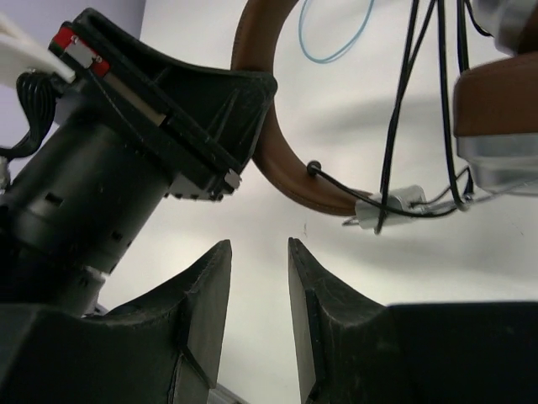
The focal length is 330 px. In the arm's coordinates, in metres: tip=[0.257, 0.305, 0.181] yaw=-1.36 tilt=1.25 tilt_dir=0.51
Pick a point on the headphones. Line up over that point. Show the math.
Headphones: at (496, 94)
Spot straight below the gripper: (395, 265)
Offset right in the picture ≈ 0.095 m
Offset up in the picture ≈ 0.043 m
Picture right, in the arm's axes = (cos(yaw), sin(yaw)) = (cos(-1.36), sin(-1.36)) = (0.209, -0.978)
Picture up, in the arm's axes = (-sin(yaw), cos(yaw)) = (0.978, 0.209)
Move = offset right × picture right + offset up × picture up = 0.095 × (0.209, -0.978) + 0.043 × (0.978, 0.209) = (0.062, -0.084) m
Goal = tip + move = (0.257, 0.305) + (0.062, -0.084) = (0.319, 0.221) m
Distance to move = √(0.062² + (-0.084)²) = 0.104 m
Lined up to begin with (within 0.02 m)? 0.104 ≥ 0.02, so no
